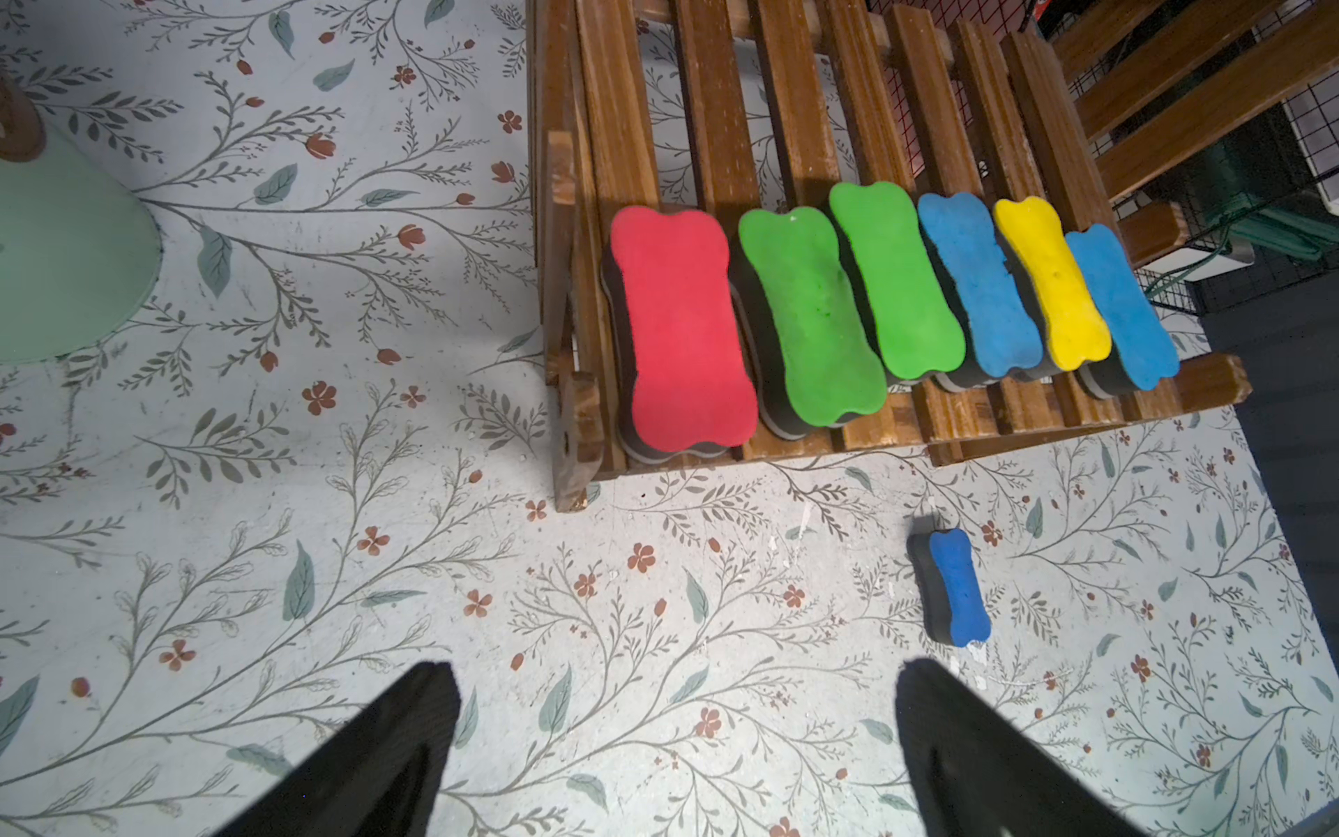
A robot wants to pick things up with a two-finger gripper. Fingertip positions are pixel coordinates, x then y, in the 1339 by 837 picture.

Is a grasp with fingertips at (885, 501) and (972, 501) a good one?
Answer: No

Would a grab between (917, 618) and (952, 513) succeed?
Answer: No

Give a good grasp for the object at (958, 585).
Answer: [[924, 520], [962, 650]]

